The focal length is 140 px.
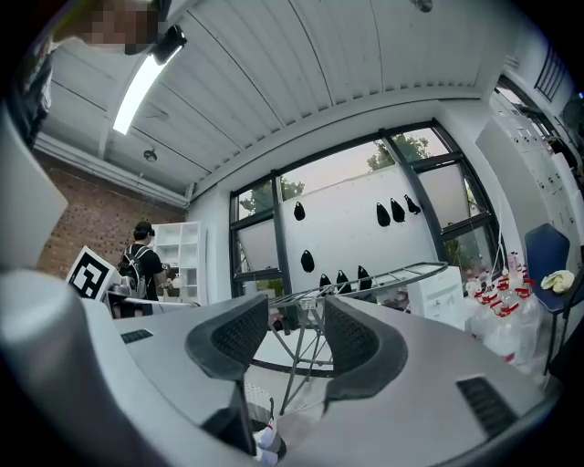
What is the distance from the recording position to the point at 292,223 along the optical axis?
69.75 inches

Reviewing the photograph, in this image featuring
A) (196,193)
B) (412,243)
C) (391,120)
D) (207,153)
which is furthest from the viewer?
(196,193)

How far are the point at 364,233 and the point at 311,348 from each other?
1.247 metres

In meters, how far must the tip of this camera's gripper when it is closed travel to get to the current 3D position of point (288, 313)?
1.564

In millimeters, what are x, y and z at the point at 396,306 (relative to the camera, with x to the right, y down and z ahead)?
(1124, 842, 1183)

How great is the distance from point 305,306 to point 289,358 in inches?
38.02

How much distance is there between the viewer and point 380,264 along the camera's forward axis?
1236 millimetres

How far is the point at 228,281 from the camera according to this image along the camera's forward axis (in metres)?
1.850

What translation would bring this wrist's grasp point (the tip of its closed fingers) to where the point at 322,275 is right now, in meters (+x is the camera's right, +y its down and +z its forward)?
(0.333, 0.459, 1.359)

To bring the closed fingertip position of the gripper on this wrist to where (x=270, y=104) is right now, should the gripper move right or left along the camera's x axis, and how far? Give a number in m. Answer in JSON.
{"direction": "left", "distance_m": 0.259}

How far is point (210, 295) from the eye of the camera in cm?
168.1

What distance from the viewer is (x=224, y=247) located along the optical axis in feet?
6.420

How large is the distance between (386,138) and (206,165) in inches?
107.02

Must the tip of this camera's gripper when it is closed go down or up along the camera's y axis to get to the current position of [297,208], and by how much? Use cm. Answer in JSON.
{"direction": "up", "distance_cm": 31.4}

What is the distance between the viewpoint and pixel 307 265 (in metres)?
1.555

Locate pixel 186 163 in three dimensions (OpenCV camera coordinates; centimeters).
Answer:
(-176.6, -108.0, 184.7)

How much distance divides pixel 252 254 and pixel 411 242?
6.602 ft

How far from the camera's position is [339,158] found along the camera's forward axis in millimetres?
1710

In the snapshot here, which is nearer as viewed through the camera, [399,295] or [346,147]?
[399,295]

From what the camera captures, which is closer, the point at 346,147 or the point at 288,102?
the point at 288,102

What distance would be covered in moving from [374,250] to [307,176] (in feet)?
4.172

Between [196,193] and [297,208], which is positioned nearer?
[297,208]

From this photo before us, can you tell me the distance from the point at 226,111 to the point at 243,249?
1.925 metres

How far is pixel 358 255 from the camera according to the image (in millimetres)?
1353

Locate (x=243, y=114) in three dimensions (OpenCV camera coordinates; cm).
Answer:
(-61.1, -140.5, 136.5)

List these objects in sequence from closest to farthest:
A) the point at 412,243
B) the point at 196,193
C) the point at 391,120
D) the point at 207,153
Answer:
the point at 412,243, the point at 391,120, the point at 207,153, the point at 196,193

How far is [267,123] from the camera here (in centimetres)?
155.7
